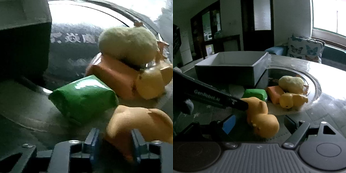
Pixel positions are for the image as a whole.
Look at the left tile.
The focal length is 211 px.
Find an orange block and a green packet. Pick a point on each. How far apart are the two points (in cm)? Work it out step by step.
Orange block: at (113, 76), depth ≈ 24.5 cm
Green packet: at (85, 99), depth ≈ 19.6 cm
Difference in the image plane ≈ 3.5 cm
Depth difference = 24.5 − 19.6 = 4.9 cm
Distance = √(difference in the image plane² + depth difference²) = √(3.5² + 4.9²) = 6.0 cm
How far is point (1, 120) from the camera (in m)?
0.183
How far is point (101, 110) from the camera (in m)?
0.212
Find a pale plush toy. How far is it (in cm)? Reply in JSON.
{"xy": [128, 45], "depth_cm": 26.8}
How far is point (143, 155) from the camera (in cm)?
11.0
